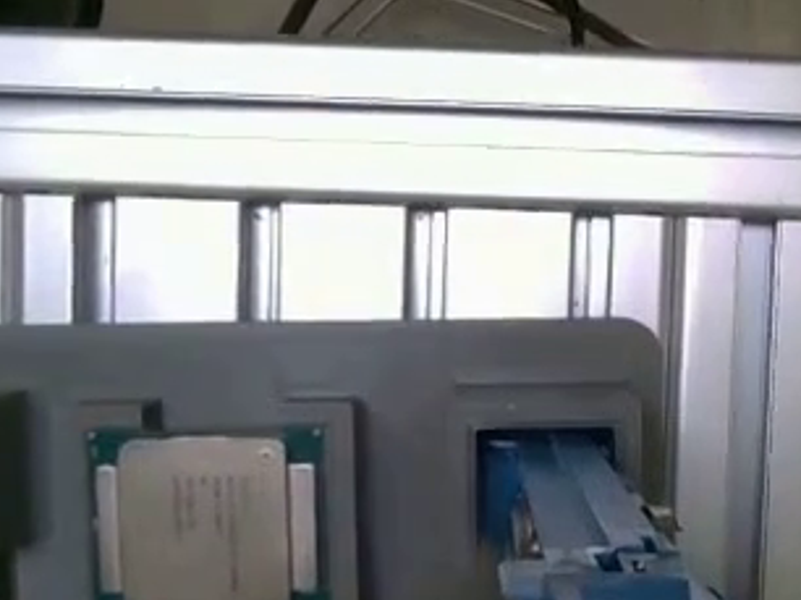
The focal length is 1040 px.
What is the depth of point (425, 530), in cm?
24.1
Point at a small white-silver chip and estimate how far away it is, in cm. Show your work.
Pixel: (200, 499)
Edge pixels: (120, 534), (290, 527)
Size in pixels = √((290 − 120)² + (534 − 527)²) = 170 px
Real size ≈ 3.8 cm
Distance from the camera = focal length × real size / size in pixels = 1040 × 3.8 / 170 = 23.2 cm
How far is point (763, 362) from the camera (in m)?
0.256
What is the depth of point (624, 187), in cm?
25.2
